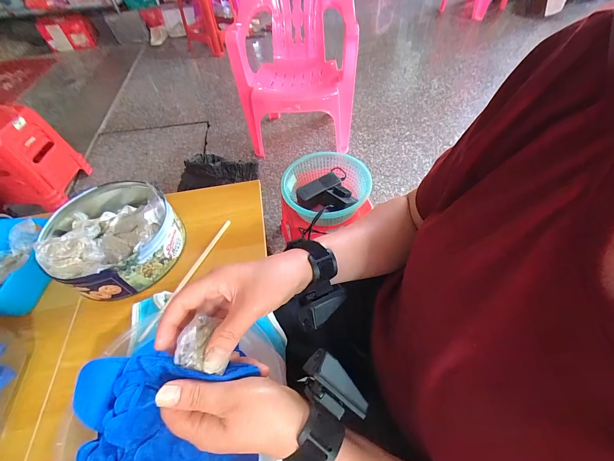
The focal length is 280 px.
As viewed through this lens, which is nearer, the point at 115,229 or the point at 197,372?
the point at 197,372

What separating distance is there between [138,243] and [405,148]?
1.184 meters

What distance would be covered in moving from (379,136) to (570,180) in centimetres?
125.7

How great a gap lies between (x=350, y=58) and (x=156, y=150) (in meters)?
0.981

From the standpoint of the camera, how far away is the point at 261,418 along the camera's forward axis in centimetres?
22.8

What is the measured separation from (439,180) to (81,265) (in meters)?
0.491

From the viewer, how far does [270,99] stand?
1.105 meters

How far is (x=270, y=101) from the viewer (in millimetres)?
1109

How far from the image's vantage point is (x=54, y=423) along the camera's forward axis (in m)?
0.339

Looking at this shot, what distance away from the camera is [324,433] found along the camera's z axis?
0.779ft

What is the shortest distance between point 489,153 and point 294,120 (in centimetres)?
130.1

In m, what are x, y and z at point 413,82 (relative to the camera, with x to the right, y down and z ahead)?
(0.609, -0.845, 1.608)

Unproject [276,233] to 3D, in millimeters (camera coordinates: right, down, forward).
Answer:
(-116, 13, 1070)

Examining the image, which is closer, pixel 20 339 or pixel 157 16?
pixel 20 339

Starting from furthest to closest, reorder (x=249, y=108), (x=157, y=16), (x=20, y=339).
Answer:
1. (x=157, y=16)
2. (x=249, y=108)
3. (x=20, y=339)

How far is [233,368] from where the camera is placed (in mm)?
257

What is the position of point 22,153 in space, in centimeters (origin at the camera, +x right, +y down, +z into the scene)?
(-102.5, -27.7, 101.7)

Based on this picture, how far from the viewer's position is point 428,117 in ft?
4.637

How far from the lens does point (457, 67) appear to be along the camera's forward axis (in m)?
1.615

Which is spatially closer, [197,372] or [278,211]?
[197,372]

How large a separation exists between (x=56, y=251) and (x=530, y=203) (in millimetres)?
558

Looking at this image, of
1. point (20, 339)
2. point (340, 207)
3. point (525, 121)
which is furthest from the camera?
point (340, 207)

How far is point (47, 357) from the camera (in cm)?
38.6
